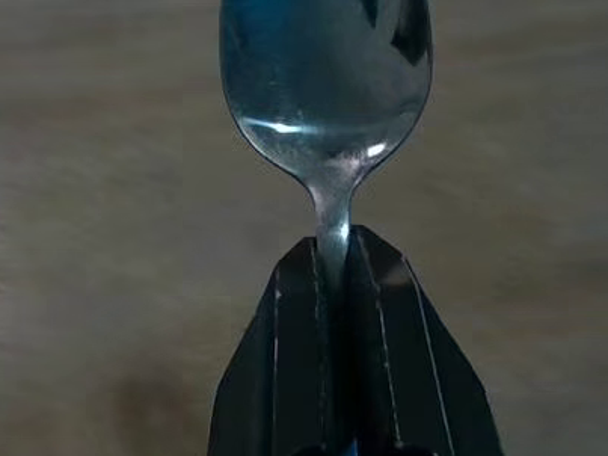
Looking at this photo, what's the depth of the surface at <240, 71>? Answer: I'd estimate 12.2 cm.
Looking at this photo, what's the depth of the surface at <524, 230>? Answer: I'd estimate 24.5 cm.
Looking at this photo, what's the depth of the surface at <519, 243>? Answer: I'd estimate 23.9 cm.
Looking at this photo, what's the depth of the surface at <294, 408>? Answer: I'd estimate 7.1 cm.
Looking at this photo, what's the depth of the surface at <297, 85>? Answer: I'd estimate 11.7 cm.
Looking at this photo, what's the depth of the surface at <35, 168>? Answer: I'd estimate 24.4 cm.
